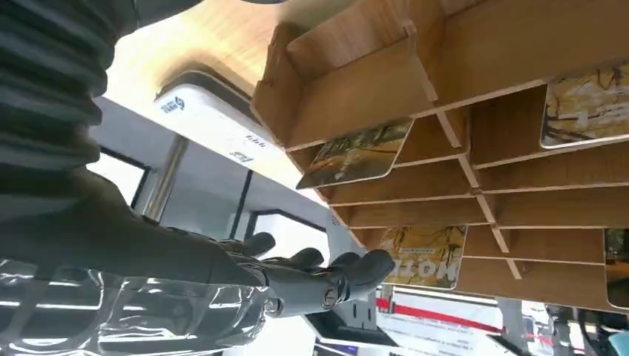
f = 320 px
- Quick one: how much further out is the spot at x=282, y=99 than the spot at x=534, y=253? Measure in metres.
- 0.035 m
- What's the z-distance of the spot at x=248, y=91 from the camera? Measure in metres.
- 0.297 m
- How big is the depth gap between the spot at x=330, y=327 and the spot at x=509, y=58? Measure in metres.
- 1.144 m
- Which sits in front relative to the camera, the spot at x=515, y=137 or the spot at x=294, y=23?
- The spot at x=515, y=137
